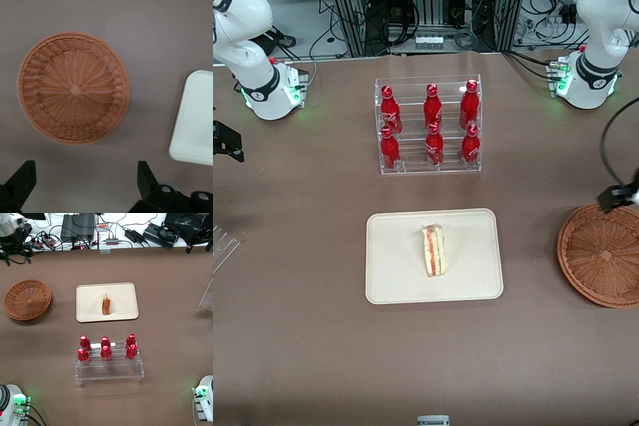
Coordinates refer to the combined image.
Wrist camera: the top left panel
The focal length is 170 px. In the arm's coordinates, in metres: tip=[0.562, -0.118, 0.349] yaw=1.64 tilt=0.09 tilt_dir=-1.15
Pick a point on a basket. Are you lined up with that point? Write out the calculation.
Basket: pixel (73, 87)
Spot straight below the gripper: (105, 103)
Gap right in the picture ≈ -0.087 m
Gap up in the picture ≈ 0.044 m
Picture right, in the arm's axes = (cos(yaw), sin(yaw)) = (cos(1.64), sin(1.64)) = (-0.069, 0.998)
Picture up, in the arm's axes = (-sin(yaw), cos(yaw)) = (-0.998, -0.069)
Move = gap right * picture right + gap up * picture up = -0.087 * (-0.069, 0.998) + 0.044 * (-0.998, -0.069) = (-0.038, -0.090) m
New position = tip + move = (0.562, -0.118) + (-0.038, -0.090) = (0.524, -0.208) m
Length of the move = sqrt((-0.038)^2 + (-0.090)^2) = 0.098 m
Lined up (within 0.02 m)? 0.098 >= 0.02, so no
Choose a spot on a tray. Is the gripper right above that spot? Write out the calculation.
Tray: pixel (202, 119)
Spot straight below the gripper: (105, 103)
Gap right in the picture ≈ 0.276 m
Gap up in the picture ≈ -0.049 m
Picture right, in the arm's axes = (cos(yaw), sin(yaw)) = (cos(1.64), sin(1.64)) = (-0.069, 0.998)
Picture up, in the arm's axes = (-sin(yaw), cos(yaw)) = (-0.998, -0.069)
Move = gap right * picture right + gap up * picture up = 0.276 * (-0.069, 0.998) + (-0.049) * (-0.998, -0.069) = (0.030, 0.279) m
New position = tip + move = (0.562, -0.118) + (0.030, 0.279) = (0.592, 0.161) m
Length of the move = sqrt(0.030^2 + 0.279^2) = 0.281 m
Lined up (within 0.02 m)? 0.281 >= 0.02, so no
